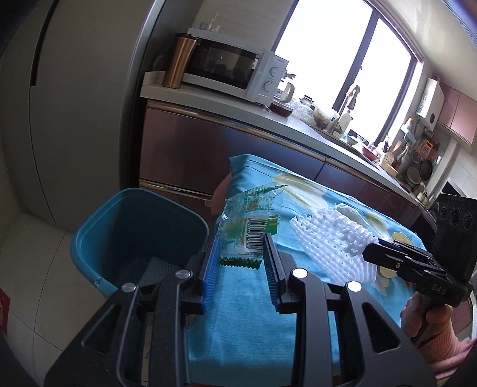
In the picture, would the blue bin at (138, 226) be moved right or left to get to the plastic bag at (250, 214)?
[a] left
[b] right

b

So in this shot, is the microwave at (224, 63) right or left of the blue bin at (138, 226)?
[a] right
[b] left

a

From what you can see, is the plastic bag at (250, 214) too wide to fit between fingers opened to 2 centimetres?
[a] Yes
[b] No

a

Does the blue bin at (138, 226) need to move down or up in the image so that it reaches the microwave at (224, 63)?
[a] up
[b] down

a

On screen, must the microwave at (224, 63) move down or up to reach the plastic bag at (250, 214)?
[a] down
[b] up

a

